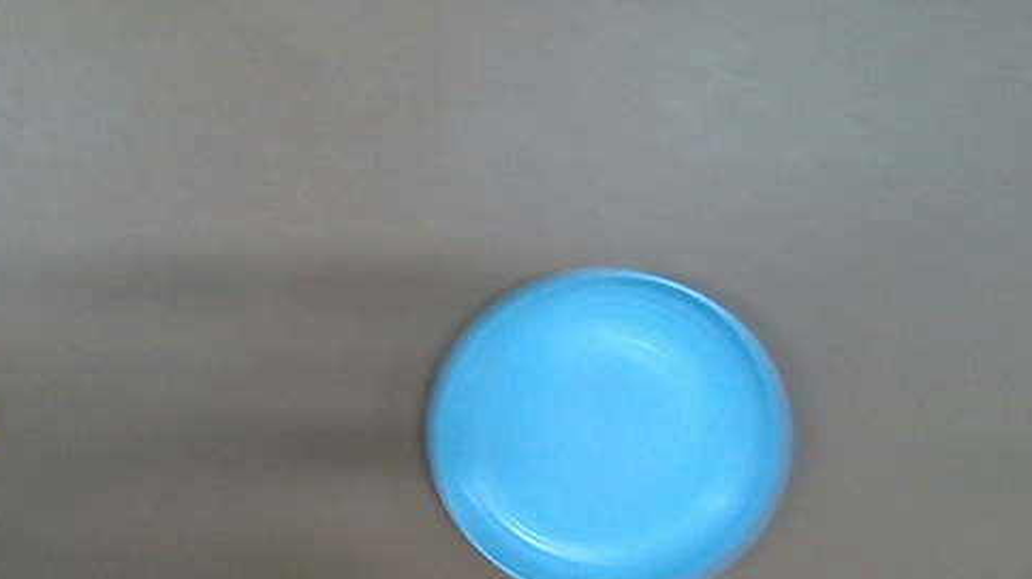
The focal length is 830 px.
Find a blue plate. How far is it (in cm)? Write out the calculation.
Pixel: (610, 421)
Edge pixels: (428, 437), (789, 437)
Apparent span = 789 − 428 = 361 px
True span ≈ 20.3 cm
Depth = focal length × true span ÷ apparent span = 830 × 20.3 ÷ 361 = 46.7 cm
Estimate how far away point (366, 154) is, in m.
0.47
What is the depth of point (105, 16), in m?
0.48
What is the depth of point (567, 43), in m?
0.45
